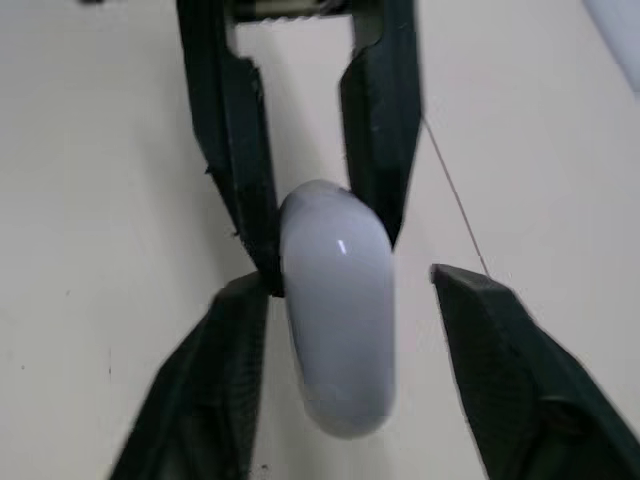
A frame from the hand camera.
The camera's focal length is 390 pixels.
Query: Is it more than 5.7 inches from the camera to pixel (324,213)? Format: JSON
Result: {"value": false}
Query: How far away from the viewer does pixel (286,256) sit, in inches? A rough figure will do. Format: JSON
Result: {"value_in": 3}
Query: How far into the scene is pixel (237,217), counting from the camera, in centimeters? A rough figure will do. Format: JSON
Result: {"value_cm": 8}
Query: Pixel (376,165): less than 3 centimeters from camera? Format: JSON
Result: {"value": false}
